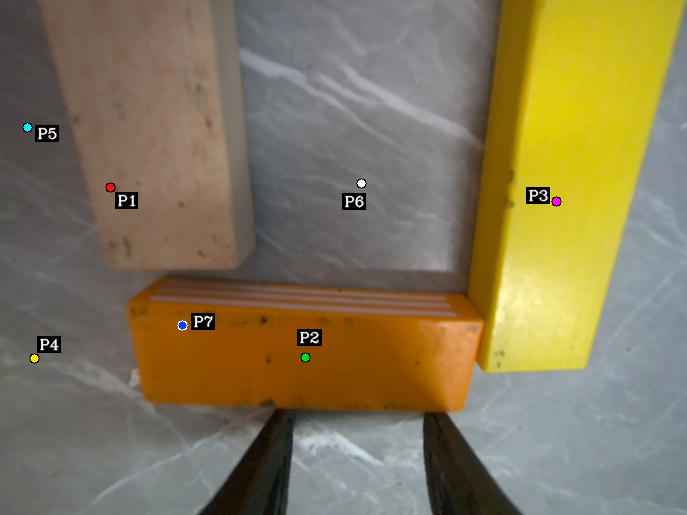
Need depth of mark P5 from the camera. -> The image puts mark P5 at a depth of 7.1 cm.
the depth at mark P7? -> The depth of mark P7 is 7.1 cm.
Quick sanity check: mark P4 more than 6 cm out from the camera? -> yes
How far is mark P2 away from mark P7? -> Measured in 3D, the distance from mark P2 to mark P7 is 3.0 cm.
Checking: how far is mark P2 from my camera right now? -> The depth at mark P2 is 7.4 cm.
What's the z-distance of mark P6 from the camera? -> The depth of mark P6 is 7.4 cm.
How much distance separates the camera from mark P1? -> The camera sees mark P1 at a depth of 6.2 cm.
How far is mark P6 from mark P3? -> Between mark P6 and mark P3, the distance is 4.6 cm.
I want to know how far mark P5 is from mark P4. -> The distance from mark P5 to mark P4 is 6.2 cm.
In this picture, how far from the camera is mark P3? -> The range from the camera to mark P3 is 6.3 cm.
